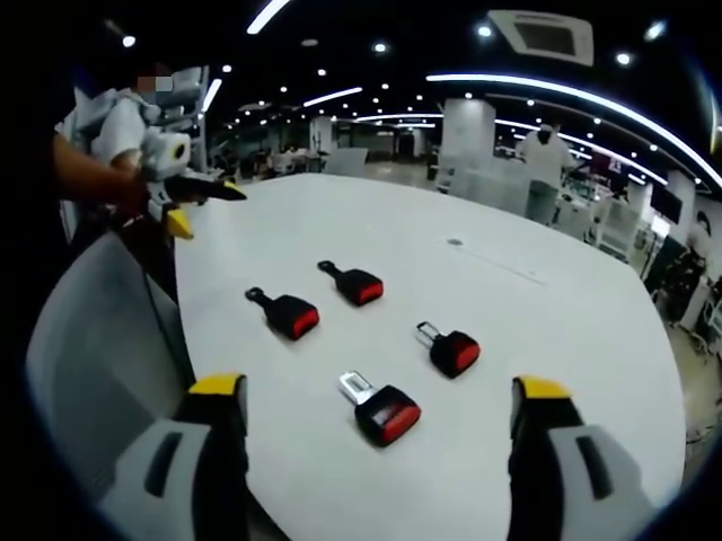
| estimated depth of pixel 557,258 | 21.2 inches |
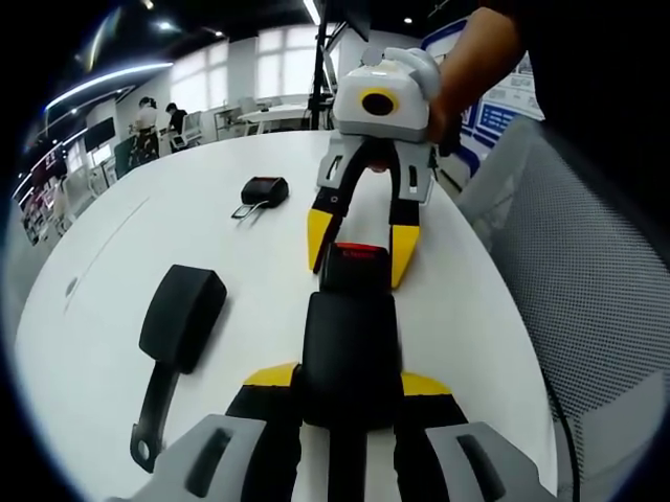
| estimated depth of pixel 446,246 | 8.4 inches |
